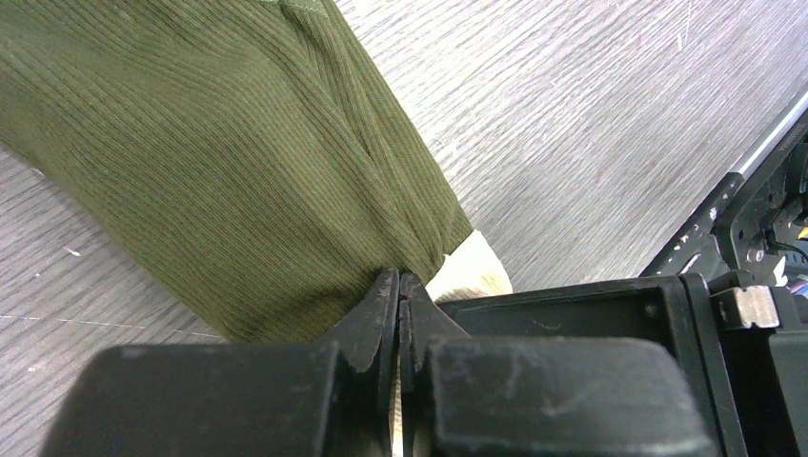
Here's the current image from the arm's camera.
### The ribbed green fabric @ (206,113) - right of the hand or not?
No.

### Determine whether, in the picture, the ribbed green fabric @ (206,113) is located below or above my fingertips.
Above.

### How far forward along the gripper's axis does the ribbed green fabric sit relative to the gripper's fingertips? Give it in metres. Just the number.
0.012

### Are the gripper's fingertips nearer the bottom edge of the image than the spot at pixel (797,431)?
No.

